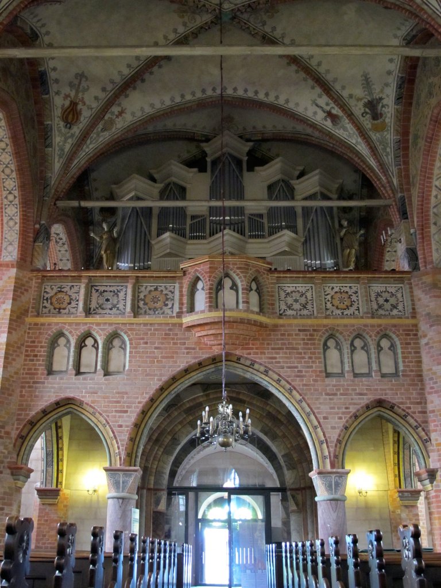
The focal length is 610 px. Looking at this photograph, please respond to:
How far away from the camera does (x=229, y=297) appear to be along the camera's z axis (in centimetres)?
1383

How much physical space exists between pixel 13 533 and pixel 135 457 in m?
8.94

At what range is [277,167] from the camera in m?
17.7

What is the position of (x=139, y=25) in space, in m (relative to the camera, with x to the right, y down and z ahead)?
(-1.93, -6.36, 14.52)

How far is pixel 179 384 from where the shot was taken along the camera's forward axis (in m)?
13.5

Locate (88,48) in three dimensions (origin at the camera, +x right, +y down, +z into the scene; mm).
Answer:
(-2470, -4601, 11477)

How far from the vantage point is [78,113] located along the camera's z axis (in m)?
15.4

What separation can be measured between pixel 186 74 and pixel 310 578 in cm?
1255

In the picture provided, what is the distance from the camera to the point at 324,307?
14023 millimetres

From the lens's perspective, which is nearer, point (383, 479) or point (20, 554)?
point (20, 554)

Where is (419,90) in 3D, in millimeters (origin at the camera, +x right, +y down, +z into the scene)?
(4638, -4745, 14273)

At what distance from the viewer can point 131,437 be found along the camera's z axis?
12.9 metres

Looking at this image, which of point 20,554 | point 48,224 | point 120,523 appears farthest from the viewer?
point 48,224

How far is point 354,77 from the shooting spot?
15062 mm

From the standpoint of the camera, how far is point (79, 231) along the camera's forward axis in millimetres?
18062

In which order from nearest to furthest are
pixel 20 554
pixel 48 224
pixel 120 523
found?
pixel 20 554, pixel 120 523, pixel 48 224

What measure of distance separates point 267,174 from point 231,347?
6430mm

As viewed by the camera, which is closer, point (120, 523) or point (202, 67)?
point (120, 523)

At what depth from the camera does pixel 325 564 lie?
23.7 feet

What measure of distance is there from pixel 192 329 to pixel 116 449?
305cm

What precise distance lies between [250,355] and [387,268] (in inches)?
281

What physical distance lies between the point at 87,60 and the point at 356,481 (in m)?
12.8

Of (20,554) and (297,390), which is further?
(297,390)
